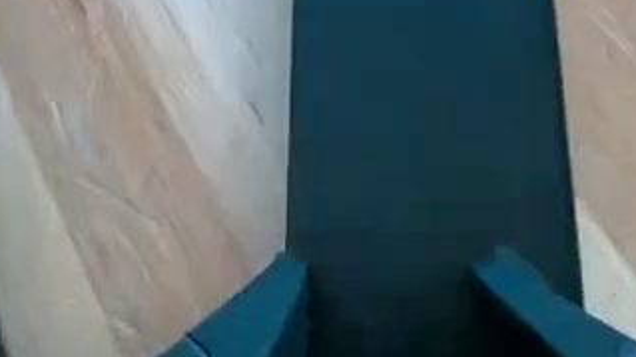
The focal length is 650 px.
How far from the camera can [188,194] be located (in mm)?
127

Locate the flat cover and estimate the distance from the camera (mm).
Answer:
(419, 54), 114 mm

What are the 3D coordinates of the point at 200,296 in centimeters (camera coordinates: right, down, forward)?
(-2.2, 2.2, 12.2)

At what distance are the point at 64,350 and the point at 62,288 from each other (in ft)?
0.04

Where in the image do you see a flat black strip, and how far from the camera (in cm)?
[419,114], 11.1 cm

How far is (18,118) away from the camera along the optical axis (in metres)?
0.14

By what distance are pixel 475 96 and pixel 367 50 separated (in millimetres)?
21

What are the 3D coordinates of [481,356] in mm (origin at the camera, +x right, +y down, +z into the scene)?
(25, 27, 97)

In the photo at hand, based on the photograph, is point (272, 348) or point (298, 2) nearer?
point (272, 348)

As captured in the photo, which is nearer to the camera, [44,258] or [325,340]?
[325,340]

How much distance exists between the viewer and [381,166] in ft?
0.35

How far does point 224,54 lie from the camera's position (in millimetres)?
135

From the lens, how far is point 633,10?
12.7cm

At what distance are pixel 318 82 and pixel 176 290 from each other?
4.7cm

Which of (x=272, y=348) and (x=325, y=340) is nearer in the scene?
(x=272, y=348)

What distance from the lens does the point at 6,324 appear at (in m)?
0.12

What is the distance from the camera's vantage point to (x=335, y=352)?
100 mm

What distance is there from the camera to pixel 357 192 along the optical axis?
0.11m
